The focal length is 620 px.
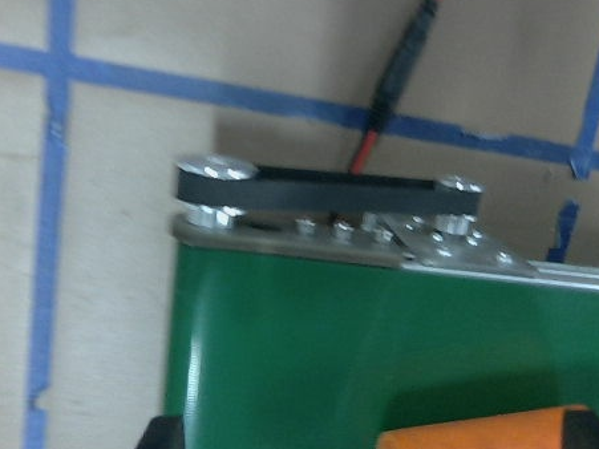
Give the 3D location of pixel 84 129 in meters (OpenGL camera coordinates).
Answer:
(-0.091, 0.040, -0.263)

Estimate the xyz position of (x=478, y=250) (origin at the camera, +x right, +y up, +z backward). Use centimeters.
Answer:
(7.2, -1.0, -24.5)

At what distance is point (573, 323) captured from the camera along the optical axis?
235mm

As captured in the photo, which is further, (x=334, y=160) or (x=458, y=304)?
(x=334, y=160)

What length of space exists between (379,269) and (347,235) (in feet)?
0.054

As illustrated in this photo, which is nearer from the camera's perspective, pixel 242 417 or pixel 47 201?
pixel 242 417

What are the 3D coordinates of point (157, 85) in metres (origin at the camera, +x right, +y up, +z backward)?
(-0.060, 0.059, -0.261)

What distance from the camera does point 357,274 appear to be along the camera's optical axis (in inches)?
8.64

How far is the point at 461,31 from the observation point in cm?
26.8

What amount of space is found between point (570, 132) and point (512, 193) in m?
0.040

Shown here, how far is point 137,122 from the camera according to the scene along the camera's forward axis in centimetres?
26.4

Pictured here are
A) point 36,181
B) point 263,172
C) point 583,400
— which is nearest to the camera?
point 263,172

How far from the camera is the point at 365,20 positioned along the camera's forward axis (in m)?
0.263

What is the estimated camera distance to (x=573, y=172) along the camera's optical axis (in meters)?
0.294

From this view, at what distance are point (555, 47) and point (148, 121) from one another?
186mm

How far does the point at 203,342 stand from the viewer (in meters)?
0.221

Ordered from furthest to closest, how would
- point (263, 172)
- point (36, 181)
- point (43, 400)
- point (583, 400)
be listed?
point (43, 400) → point (36, 181) → point (583, 400) → point (263, 172)

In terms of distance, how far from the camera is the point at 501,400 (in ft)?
0.794

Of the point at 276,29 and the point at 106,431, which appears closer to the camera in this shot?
the point at 276,29

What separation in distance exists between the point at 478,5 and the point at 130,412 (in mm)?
250

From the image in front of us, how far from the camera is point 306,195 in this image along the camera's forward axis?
217mm

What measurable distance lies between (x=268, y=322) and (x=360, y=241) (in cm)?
4.4

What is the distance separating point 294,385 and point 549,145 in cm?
16.6
